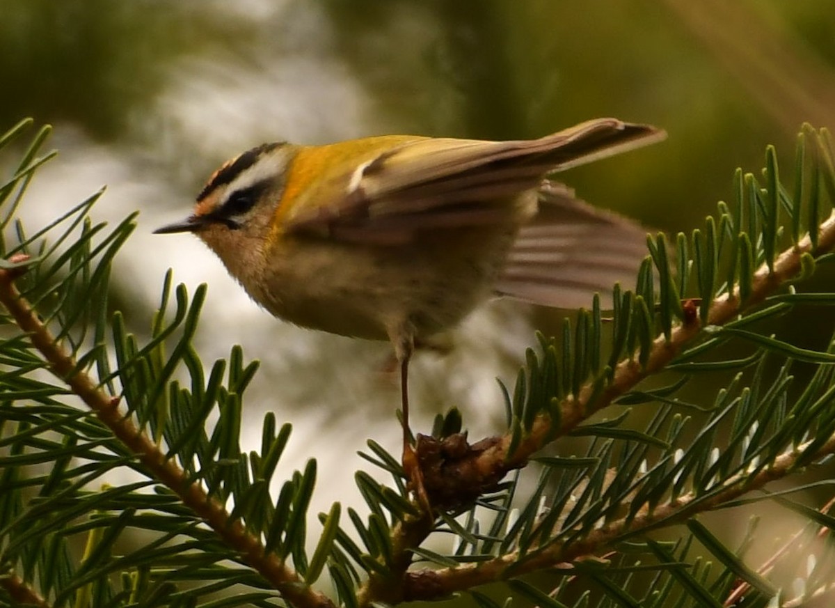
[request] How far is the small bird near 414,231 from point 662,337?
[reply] About 7.5 centimeters apart.
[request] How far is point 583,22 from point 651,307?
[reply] About 10.6 centimeters apart.
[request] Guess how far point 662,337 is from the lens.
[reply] Around 19.5 centimeters.
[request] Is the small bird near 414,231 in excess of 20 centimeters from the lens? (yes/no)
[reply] Yes
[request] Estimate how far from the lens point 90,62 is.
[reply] 29.2 centimeters from the camera.
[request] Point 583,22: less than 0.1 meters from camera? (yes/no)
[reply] No
